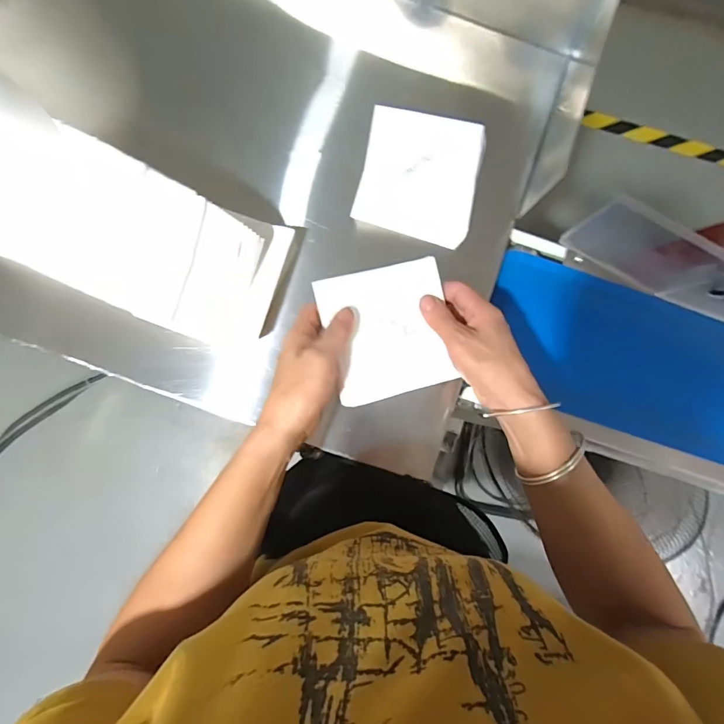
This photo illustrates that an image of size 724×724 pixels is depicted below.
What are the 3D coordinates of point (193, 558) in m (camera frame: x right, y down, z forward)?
(-0.126, 0.147, 0.314)

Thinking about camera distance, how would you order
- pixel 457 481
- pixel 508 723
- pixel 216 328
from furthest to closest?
pixel 457 481 → pixel 216 328 → pixel 508 723

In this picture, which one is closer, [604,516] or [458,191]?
[604,516]

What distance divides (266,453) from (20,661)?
5.649 feet

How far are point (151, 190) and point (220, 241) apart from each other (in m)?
0.064

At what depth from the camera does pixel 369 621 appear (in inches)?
8.80

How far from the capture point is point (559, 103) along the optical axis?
0.462 m

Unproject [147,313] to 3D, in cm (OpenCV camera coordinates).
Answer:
(-17.8, -4.1, 34.8)

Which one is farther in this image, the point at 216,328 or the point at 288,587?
the point at 216,328

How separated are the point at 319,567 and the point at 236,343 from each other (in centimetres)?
22.4

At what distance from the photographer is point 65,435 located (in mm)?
1406

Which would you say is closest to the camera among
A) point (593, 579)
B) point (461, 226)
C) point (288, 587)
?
point (288, 587)

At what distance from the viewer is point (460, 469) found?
130.8 cm

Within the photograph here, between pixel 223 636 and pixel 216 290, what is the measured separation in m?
0.272

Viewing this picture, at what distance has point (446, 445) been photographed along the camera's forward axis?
47.82 inches

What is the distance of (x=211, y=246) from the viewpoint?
367mm

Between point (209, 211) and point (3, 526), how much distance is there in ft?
5.040

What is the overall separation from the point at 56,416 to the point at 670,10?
267.6 centimetres

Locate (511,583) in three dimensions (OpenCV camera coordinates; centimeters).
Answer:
(8.9, 13.1, 24.8)

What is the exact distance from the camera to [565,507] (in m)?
0.335

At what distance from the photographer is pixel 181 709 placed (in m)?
0.181

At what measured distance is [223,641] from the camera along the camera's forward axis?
211 mm

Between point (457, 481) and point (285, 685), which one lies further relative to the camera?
point (457, 481)
